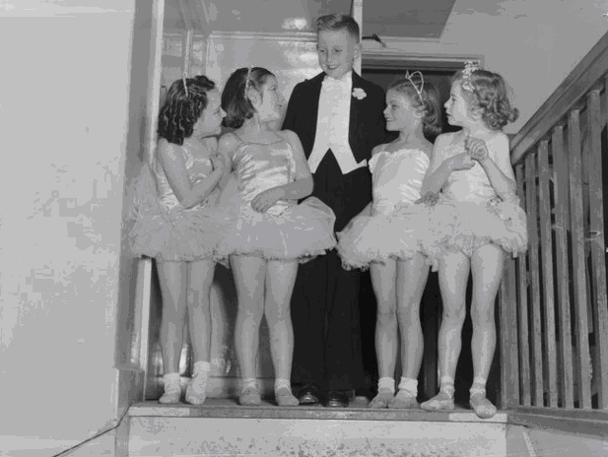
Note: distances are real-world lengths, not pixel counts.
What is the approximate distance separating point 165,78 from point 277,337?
1.09 m

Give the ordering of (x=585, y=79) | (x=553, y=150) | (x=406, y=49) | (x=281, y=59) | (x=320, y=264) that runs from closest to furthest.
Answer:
(x=585, y=79) → (x=553, y=150) → (x=320, y=264) → (x=281, y=59) → (x=406, y=49)

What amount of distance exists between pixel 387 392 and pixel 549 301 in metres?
0.61

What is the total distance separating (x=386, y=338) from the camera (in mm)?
3256

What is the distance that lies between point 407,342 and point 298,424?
49 cm

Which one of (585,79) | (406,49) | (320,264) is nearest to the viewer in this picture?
(585,79)

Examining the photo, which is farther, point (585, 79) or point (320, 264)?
point (320, 264)

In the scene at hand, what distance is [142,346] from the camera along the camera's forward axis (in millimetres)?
3320

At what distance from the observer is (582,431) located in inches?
92.7

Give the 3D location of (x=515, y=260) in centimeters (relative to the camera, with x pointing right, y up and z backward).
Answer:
(71, -11, -337)

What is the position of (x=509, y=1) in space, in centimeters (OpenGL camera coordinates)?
(104, 114, -508)

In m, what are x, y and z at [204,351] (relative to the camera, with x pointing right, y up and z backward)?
(-0.32, -0.39, -3.22)

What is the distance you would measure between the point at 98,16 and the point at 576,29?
293 centimetres

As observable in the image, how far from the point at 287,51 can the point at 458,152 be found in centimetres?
139

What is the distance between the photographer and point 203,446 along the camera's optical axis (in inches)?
115

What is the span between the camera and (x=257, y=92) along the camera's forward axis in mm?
3416

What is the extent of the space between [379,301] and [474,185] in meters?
0.48

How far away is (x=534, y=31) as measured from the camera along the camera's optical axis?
5.07 metres

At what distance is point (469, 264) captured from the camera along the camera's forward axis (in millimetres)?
3170

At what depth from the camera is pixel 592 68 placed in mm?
2365

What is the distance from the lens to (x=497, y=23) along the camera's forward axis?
5.08 meters

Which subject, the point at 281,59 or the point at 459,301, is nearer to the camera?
the point at 459,301

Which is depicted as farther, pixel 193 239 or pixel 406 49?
pixel 406 49
